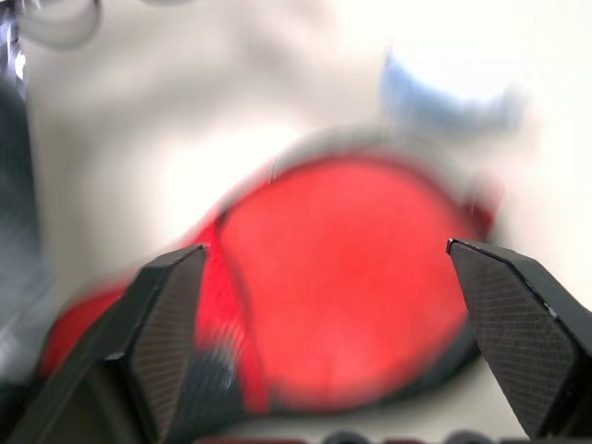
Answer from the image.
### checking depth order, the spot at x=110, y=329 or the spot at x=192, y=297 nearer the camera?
The closer one is the spot at x=110, y=329.

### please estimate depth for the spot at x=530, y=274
7.3 cm or so.

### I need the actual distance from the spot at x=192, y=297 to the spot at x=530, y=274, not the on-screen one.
I'd say 7.4 cm.

